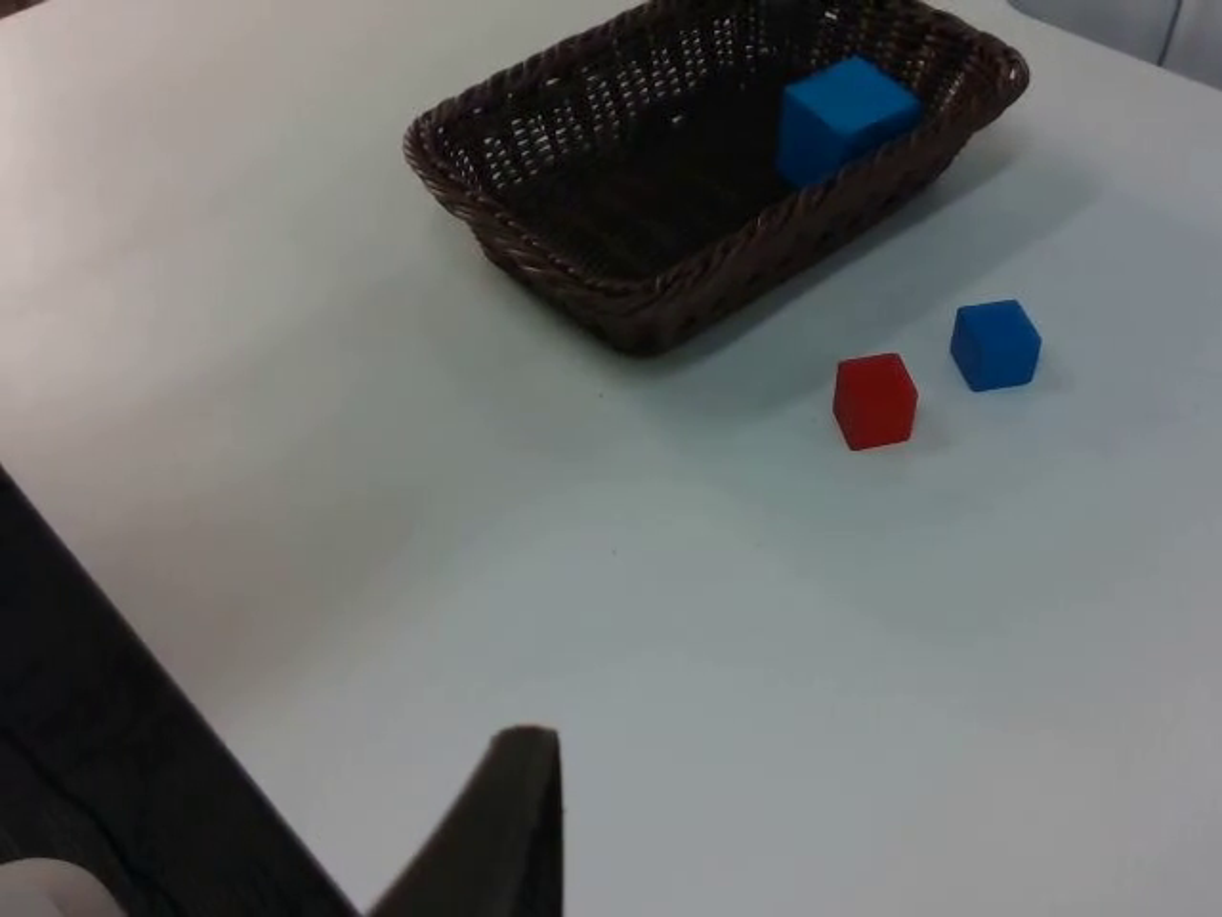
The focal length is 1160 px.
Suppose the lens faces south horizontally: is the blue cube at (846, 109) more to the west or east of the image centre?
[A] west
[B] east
[A] west

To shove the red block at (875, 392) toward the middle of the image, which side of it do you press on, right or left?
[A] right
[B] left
[A] right

